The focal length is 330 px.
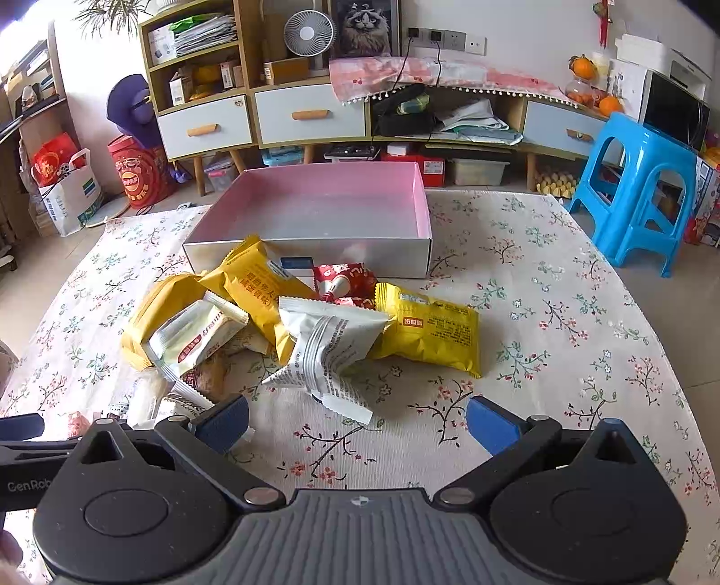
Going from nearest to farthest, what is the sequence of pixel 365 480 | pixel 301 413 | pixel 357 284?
pixel 365 480 < pixel 301 413 < pixel 357 284

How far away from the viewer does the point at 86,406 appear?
229mm

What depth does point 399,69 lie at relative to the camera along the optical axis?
0.842m

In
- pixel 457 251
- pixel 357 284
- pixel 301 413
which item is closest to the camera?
pixel 301 413

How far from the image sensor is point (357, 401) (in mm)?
206

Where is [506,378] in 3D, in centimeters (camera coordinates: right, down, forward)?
(11.2, 4.7, 23.9)

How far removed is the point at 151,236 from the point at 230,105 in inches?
30.15

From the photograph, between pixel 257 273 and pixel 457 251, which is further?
pixel 457 251

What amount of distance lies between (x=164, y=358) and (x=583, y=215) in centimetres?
133.6

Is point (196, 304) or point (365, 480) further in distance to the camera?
point (196, 304)

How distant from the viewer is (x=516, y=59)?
0.920 meters

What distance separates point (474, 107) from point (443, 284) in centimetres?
97.9

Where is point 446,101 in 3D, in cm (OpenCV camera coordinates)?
(29.2, -74.8, 95.2)

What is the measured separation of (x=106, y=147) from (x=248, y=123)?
3.034 ft

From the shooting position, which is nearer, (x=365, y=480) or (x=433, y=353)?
(x=365, y=480)

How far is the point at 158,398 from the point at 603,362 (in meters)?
0.370

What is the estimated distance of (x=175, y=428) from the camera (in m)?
0.079

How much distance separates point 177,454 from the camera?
6.8 cm

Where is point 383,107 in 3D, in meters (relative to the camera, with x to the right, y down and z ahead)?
(0.070, -0.669, 0.912)

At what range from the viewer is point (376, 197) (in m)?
0.434

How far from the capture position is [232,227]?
0.400 metres

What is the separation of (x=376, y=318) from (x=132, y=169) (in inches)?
56.38

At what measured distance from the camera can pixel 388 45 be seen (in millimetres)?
934
